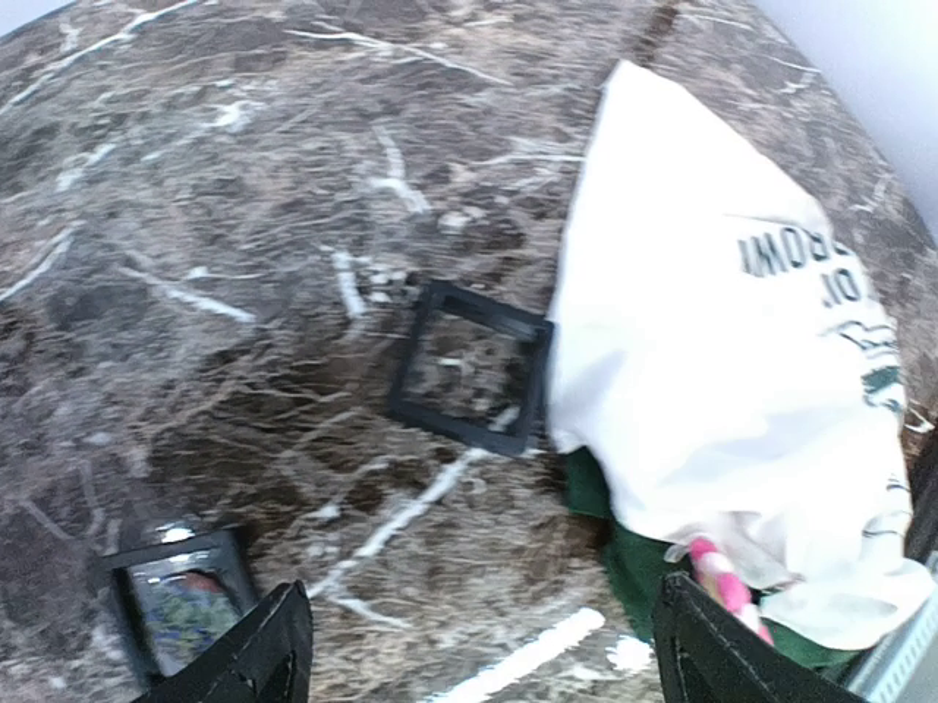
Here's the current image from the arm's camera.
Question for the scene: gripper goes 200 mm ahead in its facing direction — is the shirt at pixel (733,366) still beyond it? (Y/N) N
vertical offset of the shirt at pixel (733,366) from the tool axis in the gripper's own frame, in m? 0.020 m down
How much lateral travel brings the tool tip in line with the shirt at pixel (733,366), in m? 0.142 m right
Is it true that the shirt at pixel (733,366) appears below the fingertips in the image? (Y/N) N
